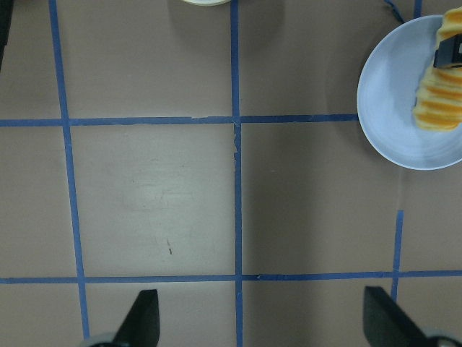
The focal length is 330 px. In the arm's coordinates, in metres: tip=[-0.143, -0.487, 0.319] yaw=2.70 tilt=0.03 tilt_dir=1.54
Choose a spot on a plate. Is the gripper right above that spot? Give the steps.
Plate: at (395, 66)
Going straight down, the gripper lands at: (240, 182)
Offset right in the image ≈ 0.215 m
Offset up in the image ≈ 0.156 m
Image right, in the arm's axes = (cos(yaw), sin(yaw)) = (cos(2.70), sin(2.70)) = (-0.904, 0.427)
Image up, in the arm's axes = (-sin(yaw), cos(yaw)) = (-0.427, -0.904)
Move = offset right * image right + offset up * image up = 0.215 * (-0.904, 0.427) + 0.156 * (-0.427, -0.904) = (-0.261, -0.049) m
Target = tip + move = (-0.143, -0.487) + (-0.261, -0.049) = (-0.404, -0.536) m
Length of the move = sqrt((-0.261)^2 + (-0.049)^2) = 0.266 m
Lined up (within 0.02 m)? 0.266 >= 0.02, so no
